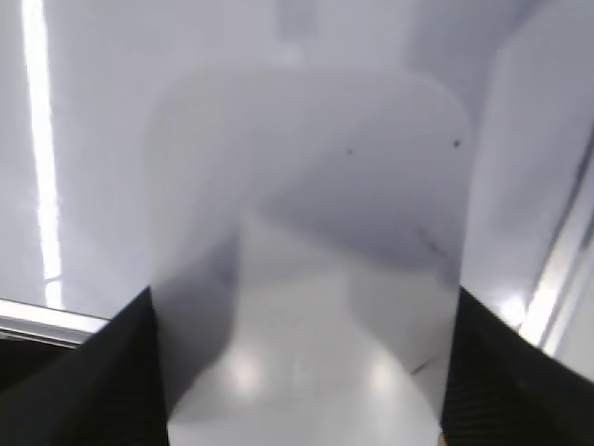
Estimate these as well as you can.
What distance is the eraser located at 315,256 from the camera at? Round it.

10 centimetres

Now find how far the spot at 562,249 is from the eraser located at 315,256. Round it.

15 centimetres

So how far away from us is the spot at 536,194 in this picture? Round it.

20 centimetres

